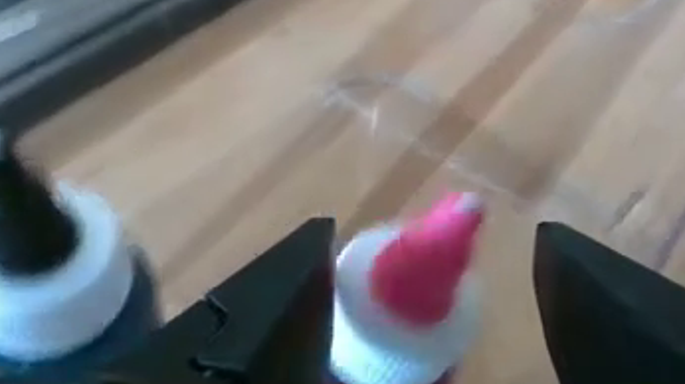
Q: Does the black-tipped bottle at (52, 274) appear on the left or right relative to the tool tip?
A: left
